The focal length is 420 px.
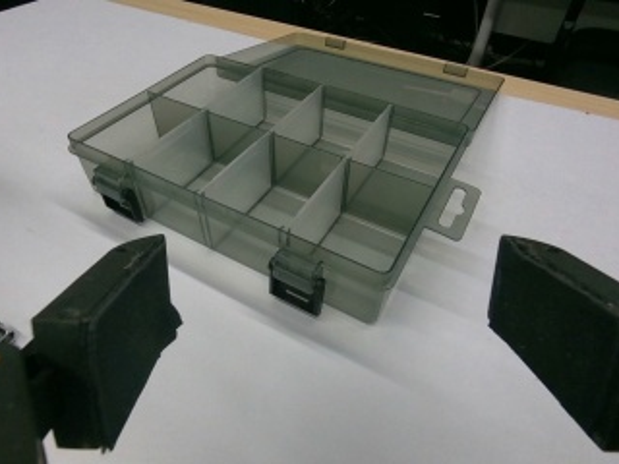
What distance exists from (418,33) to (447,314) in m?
1.989

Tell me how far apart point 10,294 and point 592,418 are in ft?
0.785

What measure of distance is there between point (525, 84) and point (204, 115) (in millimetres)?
337

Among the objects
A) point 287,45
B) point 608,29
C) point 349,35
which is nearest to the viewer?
point 287,45

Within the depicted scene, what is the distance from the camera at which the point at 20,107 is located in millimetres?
328

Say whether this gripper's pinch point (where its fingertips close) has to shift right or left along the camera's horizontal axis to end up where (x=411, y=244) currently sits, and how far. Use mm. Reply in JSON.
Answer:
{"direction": "right", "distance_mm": 41}

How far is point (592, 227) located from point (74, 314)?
0.277m

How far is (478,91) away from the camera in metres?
0.355

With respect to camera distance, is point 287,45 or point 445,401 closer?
point 445,401

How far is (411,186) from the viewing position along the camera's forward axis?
8.49 inches

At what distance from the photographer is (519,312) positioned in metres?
0.085

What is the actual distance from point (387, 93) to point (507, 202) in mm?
143

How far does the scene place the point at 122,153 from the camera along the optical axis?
0.879 ft

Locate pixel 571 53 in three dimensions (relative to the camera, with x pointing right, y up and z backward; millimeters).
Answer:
(587, 402, -958)

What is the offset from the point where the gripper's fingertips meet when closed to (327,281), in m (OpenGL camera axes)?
(0.004, -0.016, -0.077)

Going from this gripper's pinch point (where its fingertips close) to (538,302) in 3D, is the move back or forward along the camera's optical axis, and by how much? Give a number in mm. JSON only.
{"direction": "back", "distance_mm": 33}

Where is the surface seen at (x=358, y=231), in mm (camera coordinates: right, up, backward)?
(28, 1, -243)

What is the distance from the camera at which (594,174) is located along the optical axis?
285 mm

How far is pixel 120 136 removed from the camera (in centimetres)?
26.2

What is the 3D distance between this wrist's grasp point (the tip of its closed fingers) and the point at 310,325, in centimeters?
9.5

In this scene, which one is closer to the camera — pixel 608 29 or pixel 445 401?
pixel 445 401

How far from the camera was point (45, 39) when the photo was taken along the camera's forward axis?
42.0 cm

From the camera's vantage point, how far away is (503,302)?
3.52 inches

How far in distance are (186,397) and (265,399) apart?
33 mm

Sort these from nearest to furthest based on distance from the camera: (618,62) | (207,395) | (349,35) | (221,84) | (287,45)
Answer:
(207,395) → (221,84) → (287,45) → (618,62) → (349,35)

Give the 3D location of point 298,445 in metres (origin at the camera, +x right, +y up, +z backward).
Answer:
(-0.004, -0.083, -0.163)

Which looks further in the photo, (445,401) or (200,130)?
(200,130)
